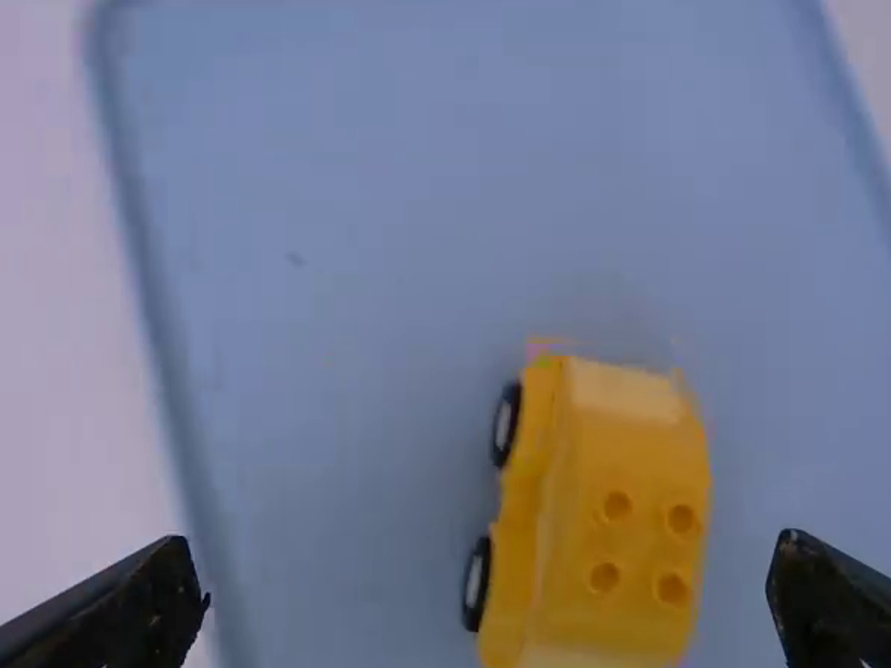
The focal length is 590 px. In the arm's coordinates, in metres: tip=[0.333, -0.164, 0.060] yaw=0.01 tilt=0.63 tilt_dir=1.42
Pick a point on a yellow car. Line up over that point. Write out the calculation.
Yellow car: pixel (599, 526)
Where the gripper would land: (449, 510)
Gap right in the image ≈ 0.028 m
Gap up in the image ≈ 0.003 m
Image right, in the arm's axes = (cos(yaw), sin(yaw)) = (cos(0.01), sin(0.01)) = (1.000, 0.010)
Image up, in the arm's axes = (-sin(yaw), cos(yaw)) = (-0.010, 1.000)
Move = gap right × image right + gap up × image up = 0.028 × (1.000, 0.010) + 0.003 × (-0.010, 1.000) = (0.028, 0.003) m
Goal = tip + move = (0.333, -0.164) + (0.028, 0.003) = (0.361, -0.161) m
Length of the move = √(0.028² + 0.003²) = 0.028 m
Lined up before moving (within 0.02 m)? 0.028 ≥ 0.02, so no
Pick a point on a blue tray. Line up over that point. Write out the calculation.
Blue tray: pixel (360, 180)
Where the gripper would land: (449, 510)
Gap right in the image ≈ -0.032 m
Gap up in the image ≈ 0.110 m
Image right, in the arm's axes = (cos(yaw), sin(yaw)) = (cos(0.01), sin(0.01)) = (1.000, 0.010)
Image up, in the arm's axes = (-sin(yaw), cos(yaw)) = (-0.010, 1.000)
Move = gap right × image right + gap up × image up = -0.032 × (1.000, 0.010) + 0.110 × (-0.010, 1.000) = (-0.033, 0.110) m
Goal = tip + move = (0.333, -0.164) + (-0.033, 0.110) = (0.300, -0.054) m
Length of the move = √((-0.033)² + 0.110²) = 0.115 m
Lined up before moving (within 0.02 m)? 0.115 ≥ 0.02, so no
